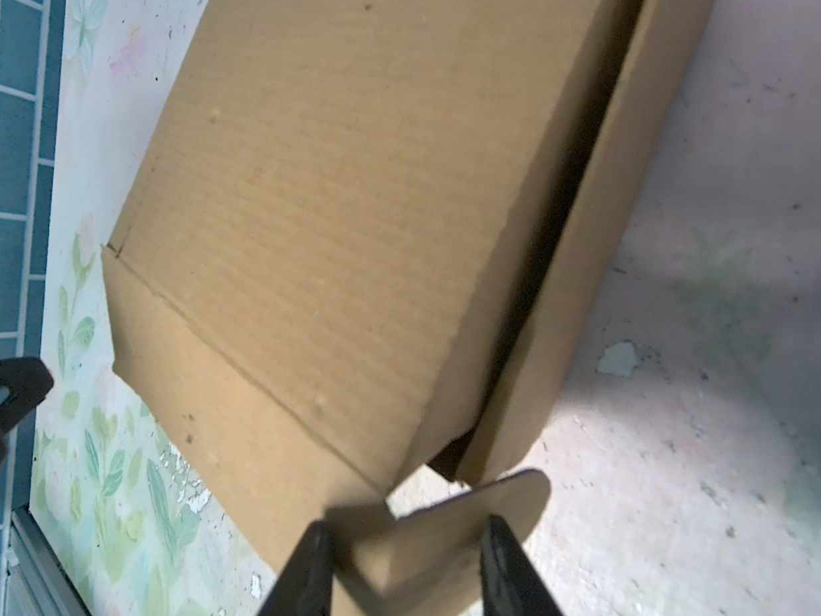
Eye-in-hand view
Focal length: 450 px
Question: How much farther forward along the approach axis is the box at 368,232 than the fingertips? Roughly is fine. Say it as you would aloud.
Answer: three centimetres

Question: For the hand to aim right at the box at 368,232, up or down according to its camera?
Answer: up

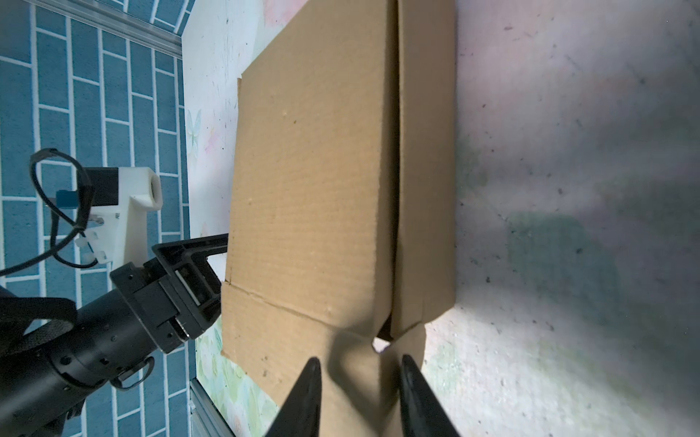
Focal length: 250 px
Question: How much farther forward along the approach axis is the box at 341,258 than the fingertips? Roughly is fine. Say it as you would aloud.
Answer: two centimetres

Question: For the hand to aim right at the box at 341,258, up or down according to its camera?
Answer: up

